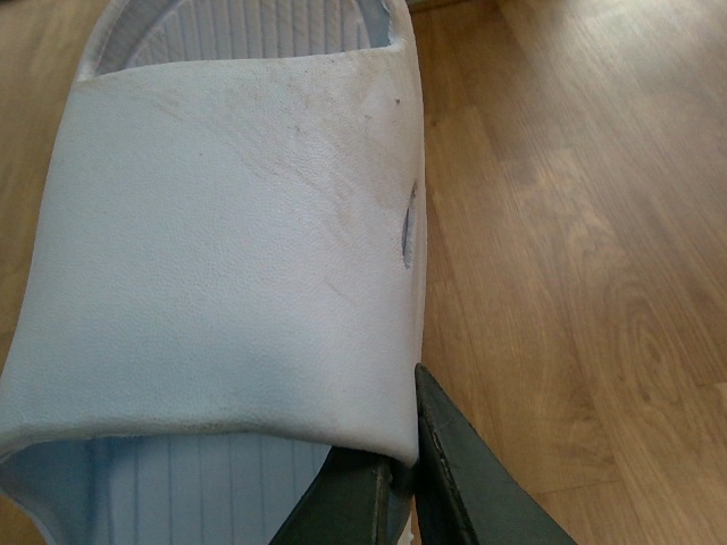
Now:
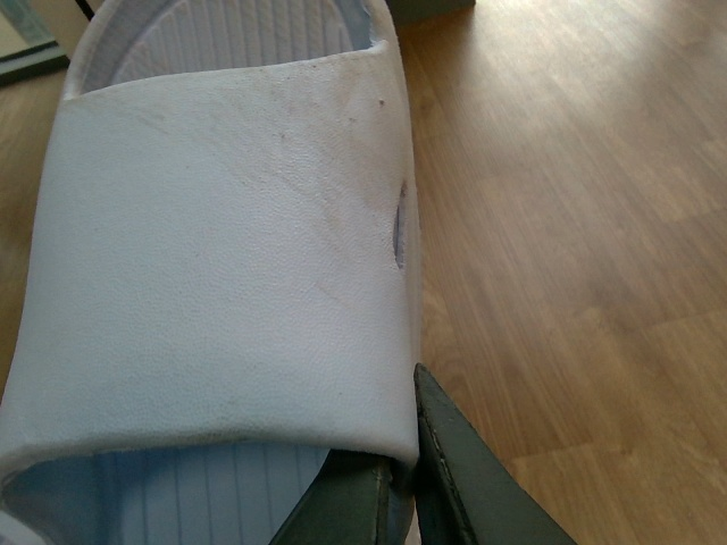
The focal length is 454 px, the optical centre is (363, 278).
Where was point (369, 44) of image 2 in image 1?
moved
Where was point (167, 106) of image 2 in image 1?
moved
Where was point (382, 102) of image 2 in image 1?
moved
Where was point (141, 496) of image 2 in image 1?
moved
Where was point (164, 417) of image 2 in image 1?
moved
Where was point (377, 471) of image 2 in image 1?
on the gripper
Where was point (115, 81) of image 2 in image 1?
moved
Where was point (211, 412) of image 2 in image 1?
moved
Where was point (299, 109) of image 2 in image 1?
moved
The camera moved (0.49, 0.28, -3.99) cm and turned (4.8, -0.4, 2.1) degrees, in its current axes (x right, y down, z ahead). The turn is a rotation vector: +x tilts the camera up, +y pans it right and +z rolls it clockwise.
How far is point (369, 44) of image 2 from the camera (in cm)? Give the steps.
In image 1: it moved, so can't triangulate
Estimated depth ≈ 9.9 cm
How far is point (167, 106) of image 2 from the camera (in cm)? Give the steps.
In image 1: it moved, so can't triangulate
Estimated depth ≈ 8.2 cm
